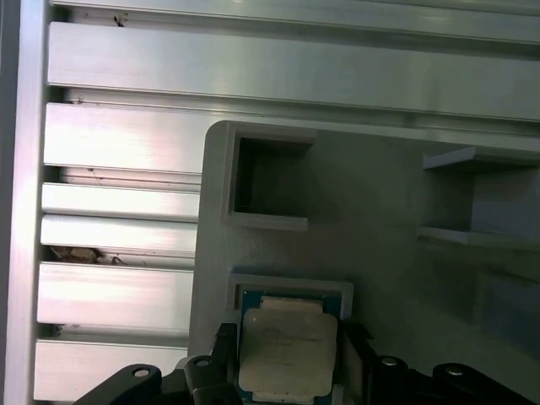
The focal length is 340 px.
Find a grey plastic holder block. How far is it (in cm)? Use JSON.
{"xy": [263, 153], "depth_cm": 15.8}
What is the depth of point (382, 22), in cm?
16.8
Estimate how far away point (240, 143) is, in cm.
12.6
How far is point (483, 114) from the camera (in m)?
0.171
